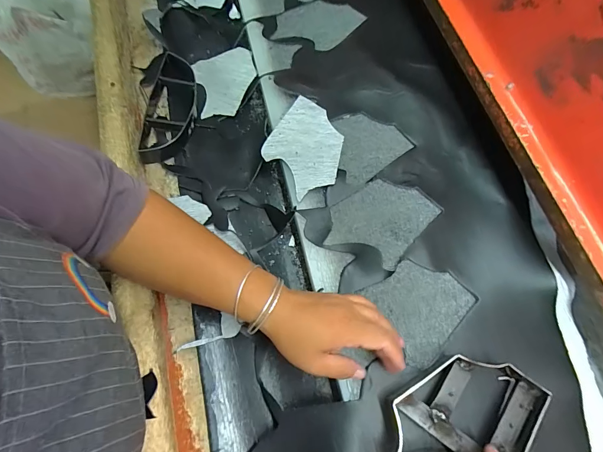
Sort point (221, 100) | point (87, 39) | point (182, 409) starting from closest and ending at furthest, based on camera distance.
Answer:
point (182, 409), point (221, 100), point (87, 39)

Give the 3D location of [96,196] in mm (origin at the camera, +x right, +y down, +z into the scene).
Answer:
(-175, -25, 284)

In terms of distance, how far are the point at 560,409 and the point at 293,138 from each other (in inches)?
17.01

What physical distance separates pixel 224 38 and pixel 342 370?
0.54 meters

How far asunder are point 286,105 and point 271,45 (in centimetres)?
11.5

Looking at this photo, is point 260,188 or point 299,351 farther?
point 260,188

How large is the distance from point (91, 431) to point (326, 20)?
576 millimetres

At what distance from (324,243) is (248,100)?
0.27 meters

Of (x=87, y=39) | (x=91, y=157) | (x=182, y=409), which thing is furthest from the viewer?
(x=87, y=39)

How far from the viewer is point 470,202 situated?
16.82 inches

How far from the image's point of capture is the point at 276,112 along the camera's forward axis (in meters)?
0.47

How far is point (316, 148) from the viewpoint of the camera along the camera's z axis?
17.87 inches

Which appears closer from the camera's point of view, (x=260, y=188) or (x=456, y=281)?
(x=456, y=281)

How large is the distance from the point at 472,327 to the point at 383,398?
12.8cm

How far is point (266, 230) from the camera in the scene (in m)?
0.45

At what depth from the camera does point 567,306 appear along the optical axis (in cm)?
37.6

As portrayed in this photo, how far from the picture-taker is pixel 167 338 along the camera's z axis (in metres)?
0.38

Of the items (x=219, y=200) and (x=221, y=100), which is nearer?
(x=219, y=200)

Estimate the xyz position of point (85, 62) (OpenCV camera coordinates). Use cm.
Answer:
(-89.6, -67.7, 138.1)

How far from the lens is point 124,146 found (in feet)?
1.48

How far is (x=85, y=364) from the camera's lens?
0.20 meters

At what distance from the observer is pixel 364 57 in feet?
1.66

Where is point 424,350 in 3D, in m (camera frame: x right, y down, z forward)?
(0.136, 0.138, 0.369)
